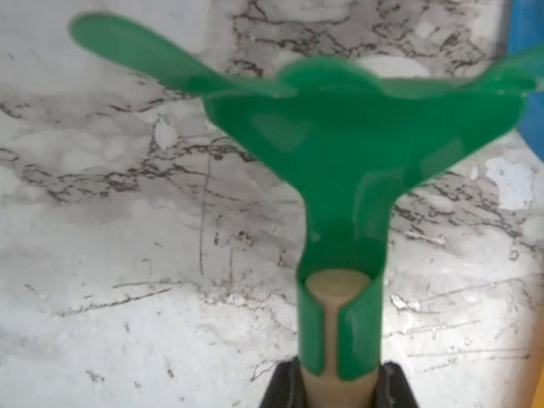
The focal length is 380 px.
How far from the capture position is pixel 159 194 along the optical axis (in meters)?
0.125

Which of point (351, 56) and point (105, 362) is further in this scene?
point (105, 362)

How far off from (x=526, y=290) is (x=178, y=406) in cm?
12.2

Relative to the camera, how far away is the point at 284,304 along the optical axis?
0.129 meters

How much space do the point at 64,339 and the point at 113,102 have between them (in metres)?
0.076

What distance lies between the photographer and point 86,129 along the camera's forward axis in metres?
0.123

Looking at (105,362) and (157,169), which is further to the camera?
(105,362)

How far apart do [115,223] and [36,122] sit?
0.036 meters

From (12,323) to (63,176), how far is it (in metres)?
0.052

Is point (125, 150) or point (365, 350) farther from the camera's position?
point (125, 150)

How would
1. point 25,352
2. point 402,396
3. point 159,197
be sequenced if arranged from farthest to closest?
1. point 25,352
2. point 159,197
3. point 402,396

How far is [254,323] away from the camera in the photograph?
13.3 cm

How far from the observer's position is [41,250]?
0.136m

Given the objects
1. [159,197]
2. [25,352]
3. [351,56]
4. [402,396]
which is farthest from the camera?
[25,352]

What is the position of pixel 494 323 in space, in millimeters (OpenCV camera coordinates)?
(73, 37, 119)

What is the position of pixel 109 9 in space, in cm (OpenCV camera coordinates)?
(-4.5, -5.2, 11.3)

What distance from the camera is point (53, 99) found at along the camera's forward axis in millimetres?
122

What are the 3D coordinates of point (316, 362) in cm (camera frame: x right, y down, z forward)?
(1.0, 3.0, 8.1)

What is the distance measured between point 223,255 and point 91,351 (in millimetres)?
56

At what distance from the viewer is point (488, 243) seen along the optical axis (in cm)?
11.3

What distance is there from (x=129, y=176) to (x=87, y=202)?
0.052 feet

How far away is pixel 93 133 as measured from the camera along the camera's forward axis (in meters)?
0.123

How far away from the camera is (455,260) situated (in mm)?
116
